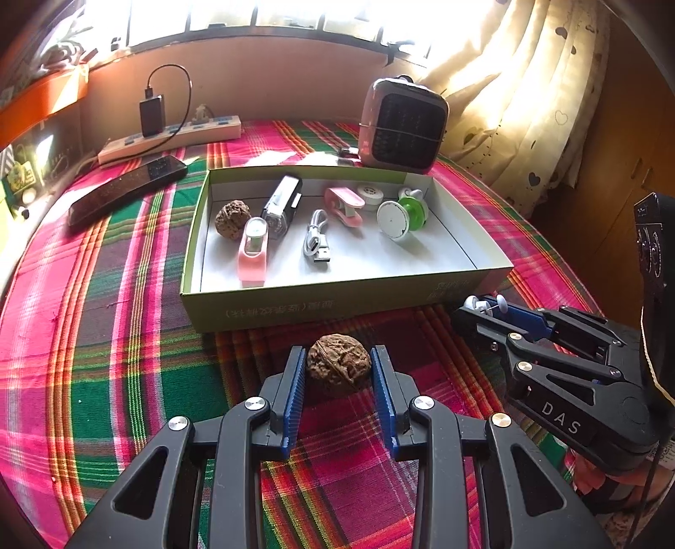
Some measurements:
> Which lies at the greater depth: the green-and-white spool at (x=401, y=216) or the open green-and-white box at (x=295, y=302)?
the green-and-white spool
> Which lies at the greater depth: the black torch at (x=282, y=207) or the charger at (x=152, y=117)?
the charger
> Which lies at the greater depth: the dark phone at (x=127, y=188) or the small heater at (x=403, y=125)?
the small heater
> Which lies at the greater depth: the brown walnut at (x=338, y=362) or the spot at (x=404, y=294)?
the spot at (x=404, y=294)
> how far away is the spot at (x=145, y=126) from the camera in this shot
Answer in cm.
~26.4 centimetres
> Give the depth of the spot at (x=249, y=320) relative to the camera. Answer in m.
~0.135 metres
